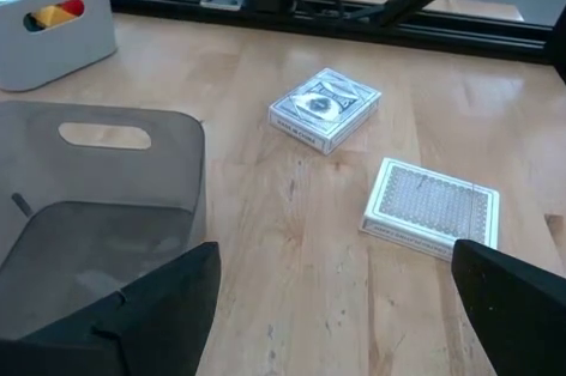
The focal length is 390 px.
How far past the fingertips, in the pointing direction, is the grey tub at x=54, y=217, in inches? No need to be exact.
Looks like 6 inches.
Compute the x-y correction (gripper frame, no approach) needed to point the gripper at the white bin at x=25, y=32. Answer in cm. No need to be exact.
Move the gripper 25 centimeters to the left and 7 centimeters up.
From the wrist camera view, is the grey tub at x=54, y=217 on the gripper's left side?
yes
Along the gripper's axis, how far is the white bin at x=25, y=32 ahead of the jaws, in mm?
Estimated 263 millimeters.
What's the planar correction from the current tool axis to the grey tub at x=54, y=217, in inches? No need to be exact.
Aligning the claw with the grey tub at x=54, y=217 in gripper coordinates takes 7 inches to the left and 2 inches down.
